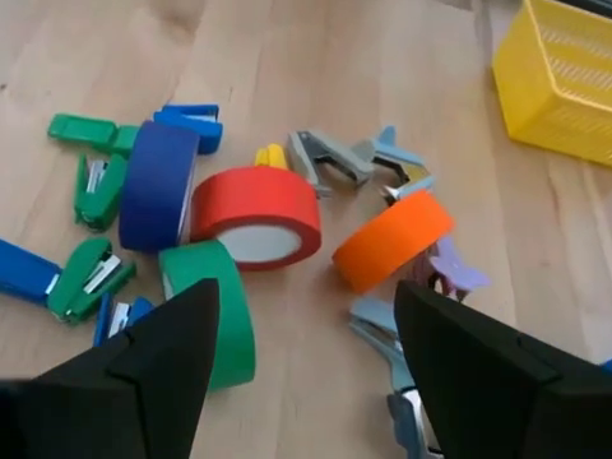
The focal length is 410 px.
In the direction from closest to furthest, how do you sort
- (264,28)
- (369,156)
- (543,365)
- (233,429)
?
1. (543,365)
2. (233,429)
3. (369,156)
4. (264,28)

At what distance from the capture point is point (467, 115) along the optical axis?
33.5cm

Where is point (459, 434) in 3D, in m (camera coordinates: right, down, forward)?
(0.029, 0.038, 0.080)

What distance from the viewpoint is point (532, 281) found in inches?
11.02

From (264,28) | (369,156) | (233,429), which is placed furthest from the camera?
(264,28)

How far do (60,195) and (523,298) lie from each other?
0.278 m

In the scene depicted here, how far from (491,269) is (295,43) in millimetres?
212

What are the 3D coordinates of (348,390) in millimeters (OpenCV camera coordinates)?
(21, 81, 209)

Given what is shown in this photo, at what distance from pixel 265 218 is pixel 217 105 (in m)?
0.105

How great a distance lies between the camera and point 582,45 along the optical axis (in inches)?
14.41

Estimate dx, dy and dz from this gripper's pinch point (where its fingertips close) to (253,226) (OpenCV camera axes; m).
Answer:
(-0.025, -0.020, 0.068)

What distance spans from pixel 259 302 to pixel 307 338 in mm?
31

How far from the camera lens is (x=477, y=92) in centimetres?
35.3

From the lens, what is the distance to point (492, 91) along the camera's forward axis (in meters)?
0.360

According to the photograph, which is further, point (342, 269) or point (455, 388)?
point (342, 269)

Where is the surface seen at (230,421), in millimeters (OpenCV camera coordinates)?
(-35, 87, 186)

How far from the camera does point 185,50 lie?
0.276m

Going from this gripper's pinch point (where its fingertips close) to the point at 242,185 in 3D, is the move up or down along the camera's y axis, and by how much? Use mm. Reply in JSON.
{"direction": "up", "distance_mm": 37}

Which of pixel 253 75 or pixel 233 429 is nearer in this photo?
pixel 233 429

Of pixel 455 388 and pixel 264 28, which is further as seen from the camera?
pixel 264 28

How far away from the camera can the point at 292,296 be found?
222mm

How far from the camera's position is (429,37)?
0.367 metres

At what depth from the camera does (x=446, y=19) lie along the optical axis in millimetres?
389

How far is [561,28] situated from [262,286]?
0.332 m

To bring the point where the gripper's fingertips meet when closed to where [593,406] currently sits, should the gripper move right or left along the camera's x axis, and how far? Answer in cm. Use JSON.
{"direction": "right", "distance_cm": 3.2}

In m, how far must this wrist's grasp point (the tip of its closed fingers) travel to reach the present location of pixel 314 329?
0.113

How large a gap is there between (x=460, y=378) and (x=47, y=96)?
0.256 meters
